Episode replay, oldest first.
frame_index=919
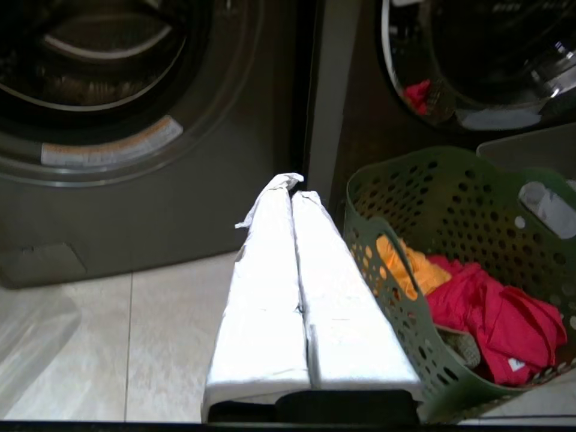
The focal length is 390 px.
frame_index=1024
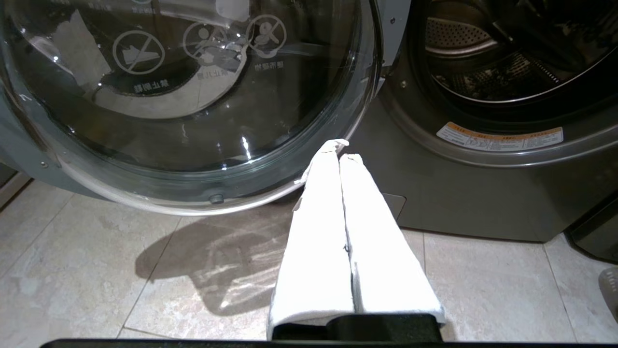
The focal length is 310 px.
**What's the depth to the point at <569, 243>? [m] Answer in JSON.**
{"answer_m": 0.855}

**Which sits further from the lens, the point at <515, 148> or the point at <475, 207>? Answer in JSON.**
{"answer": "point at <475, 207>"}

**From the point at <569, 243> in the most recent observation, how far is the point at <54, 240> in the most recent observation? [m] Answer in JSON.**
{"answer_m": 1.374}

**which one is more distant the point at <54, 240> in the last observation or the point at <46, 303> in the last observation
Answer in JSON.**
{"answer": "point at <54, 240> in the last observation"}

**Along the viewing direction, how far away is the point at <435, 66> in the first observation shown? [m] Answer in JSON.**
{"answer_m": 0.619}

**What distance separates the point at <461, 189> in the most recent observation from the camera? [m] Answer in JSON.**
{"answer_m": 0.709}

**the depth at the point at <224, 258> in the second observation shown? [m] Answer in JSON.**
{"answer_m": 0.786}

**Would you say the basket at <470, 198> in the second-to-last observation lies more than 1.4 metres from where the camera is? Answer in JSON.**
{"answer": false}

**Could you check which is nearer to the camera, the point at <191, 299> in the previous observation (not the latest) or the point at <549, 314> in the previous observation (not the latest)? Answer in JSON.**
{"answer": "point at <549, 314> in the previous observation (not the latest)"}

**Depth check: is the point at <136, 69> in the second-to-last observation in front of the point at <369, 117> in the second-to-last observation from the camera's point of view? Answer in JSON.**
{"answer": true}

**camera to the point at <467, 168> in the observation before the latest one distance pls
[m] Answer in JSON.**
{"answer_m": 0.720}

